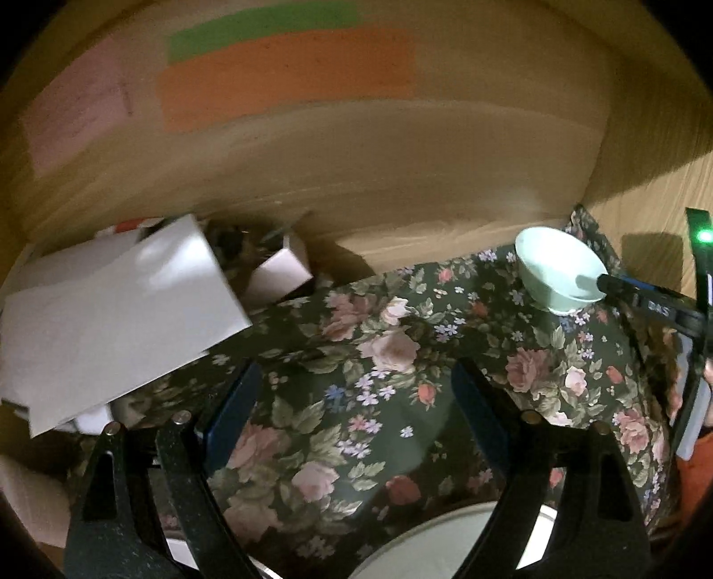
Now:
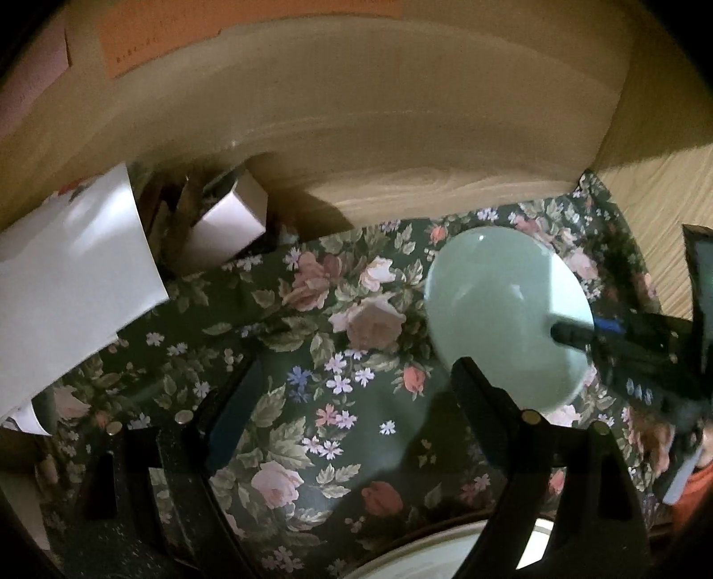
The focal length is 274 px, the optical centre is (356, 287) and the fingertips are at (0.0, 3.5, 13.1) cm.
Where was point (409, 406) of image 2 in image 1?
[424, 415]
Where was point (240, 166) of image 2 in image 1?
[287, 223]
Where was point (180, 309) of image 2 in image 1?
[245, 336]
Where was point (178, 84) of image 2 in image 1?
[233, 149]
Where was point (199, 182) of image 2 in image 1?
[255, 235]
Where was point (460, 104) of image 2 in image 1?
[463, 165]
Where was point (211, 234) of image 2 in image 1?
[267, 278]
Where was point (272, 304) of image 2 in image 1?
[314, 335]
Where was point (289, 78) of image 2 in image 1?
[324, 150]
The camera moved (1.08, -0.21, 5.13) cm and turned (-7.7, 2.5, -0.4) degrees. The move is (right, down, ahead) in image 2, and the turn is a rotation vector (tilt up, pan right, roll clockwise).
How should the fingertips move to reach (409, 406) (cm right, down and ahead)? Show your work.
Same point in image 1: (424, 415)
Lens distortion: too large to triangulate
Estimated depth ≈ 17.2 cm
Right of the camera ≈ 3.6 cm
Down from the camera ≈ 8.1 cm
From the fingertips = (right, down, depth) - fingertips = (3.6, 8.1, 17.2) - (0.0, 3.5, 13.1) = (3.6, 4.6, 4.1) cm
If I closed now, would that point be between the fingertips? no
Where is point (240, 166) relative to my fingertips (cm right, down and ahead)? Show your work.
Same point in image 1: (287, 223)
Lens distortion: too large to triangulate
Estimated depth ≈ 15.9 cm
Right of the camera ≈ -7.8 cm
Down from the camera ≈ -8.1 cm
From the fingertips = (right, down, depth) - fingertips = (-7.8, -8.1, 15.9) - (0.0, 3.5, 13.1) = (-7.8, -11.6, 2.8) cm
If I closed now, would that point be between the fingertips? no
